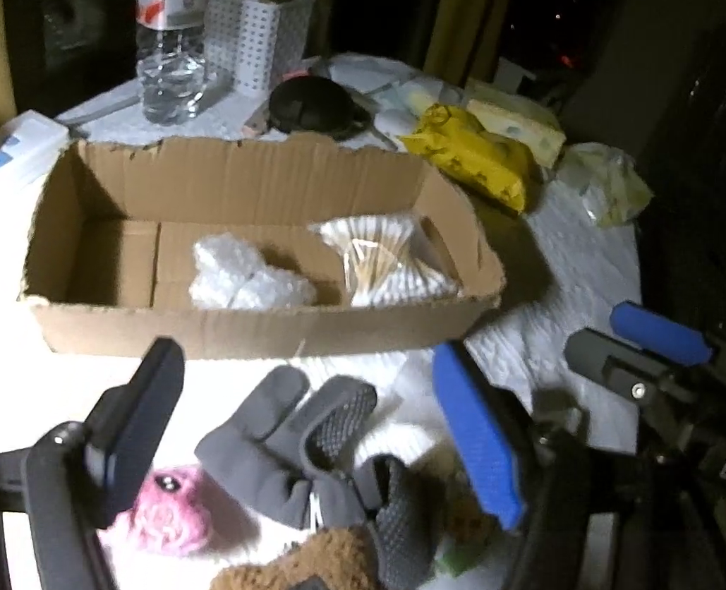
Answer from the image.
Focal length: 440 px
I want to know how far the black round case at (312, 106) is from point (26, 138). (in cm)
~26.8 cm
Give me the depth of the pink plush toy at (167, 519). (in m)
~0.150 m
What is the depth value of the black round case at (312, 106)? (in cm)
~37.9 cm
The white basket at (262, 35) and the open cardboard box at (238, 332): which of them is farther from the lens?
the white basket
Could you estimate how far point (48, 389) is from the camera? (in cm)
~18.9 cm
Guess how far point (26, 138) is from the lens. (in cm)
~26.6 cm
